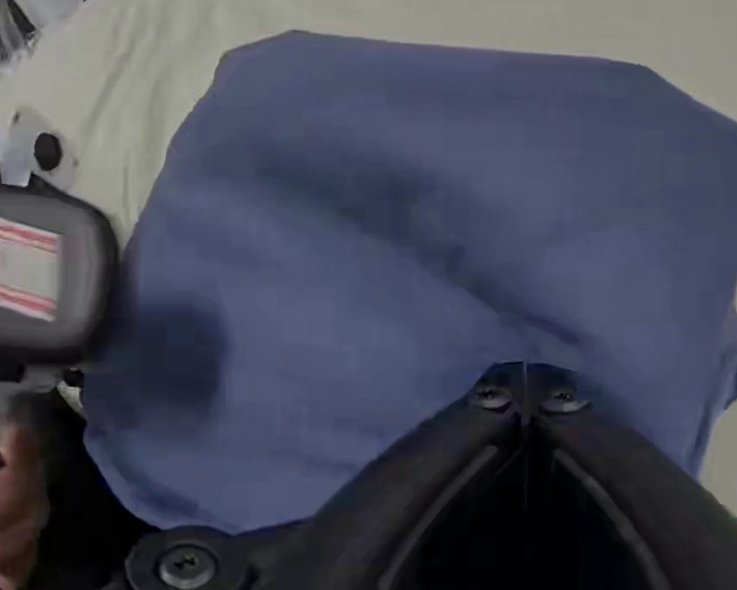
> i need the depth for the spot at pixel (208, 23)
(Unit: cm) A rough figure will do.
39 cm
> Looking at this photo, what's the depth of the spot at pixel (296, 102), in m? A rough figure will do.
0.23 m
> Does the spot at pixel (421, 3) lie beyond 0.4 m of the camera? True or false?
false
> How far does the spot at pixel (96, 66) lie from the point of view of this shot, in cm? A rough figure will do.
52 cm
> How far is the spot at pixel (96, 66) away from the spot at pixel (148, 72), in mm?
190 mm
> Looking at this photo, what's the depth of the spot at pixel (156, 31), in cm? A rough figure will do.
46 cm
